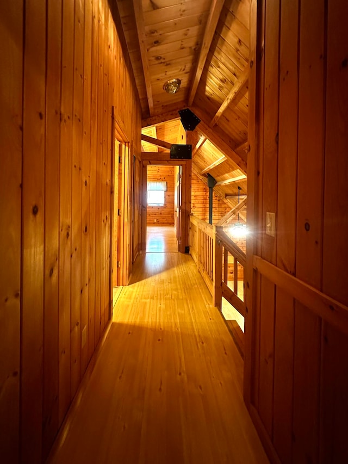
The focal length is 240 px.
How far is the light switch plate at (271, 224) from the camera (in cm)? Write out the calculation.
Edge pixels: (270, 212), (270, 236)
True size ≈ 10.7 cm
Apparent size = 236 − 212 = 24 px
Distance from the camera = focal length × true size ÷ apparent size = 240 × 10.7 ÷ 24 = 107.0 cm
